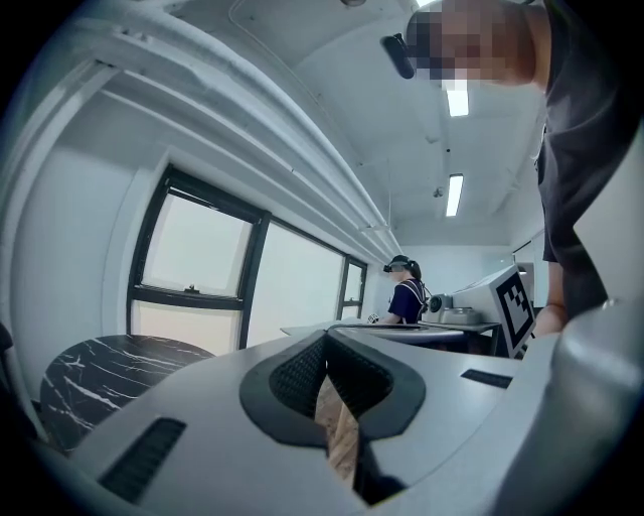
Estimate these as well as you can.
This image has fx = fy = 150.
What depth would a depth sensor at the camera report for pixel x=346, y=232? 2.12 m
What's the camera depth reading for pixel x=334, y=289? 2.49 m
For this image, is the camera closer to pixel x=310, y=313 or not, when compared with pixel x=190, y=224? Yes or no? no
